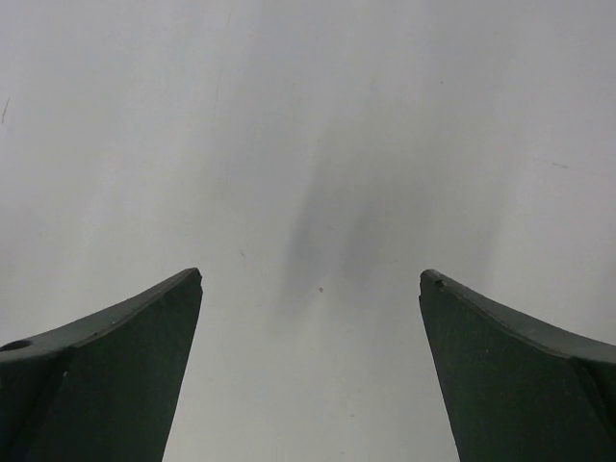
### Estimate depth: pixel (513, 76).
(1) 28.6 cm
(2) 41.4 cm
1

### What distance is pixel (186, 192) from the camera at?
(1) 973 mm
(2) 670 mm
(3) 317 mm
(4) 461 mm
3

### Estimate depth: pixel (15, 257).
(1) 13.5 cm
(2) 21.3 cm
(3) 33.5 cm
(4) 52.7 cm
3

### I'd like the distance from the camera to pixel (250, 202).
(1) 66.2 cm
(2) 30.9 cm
2

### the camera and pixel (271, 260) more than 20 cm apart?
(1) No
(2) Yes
2

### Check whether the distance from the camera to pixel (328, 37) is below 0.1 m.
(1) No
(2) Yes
1

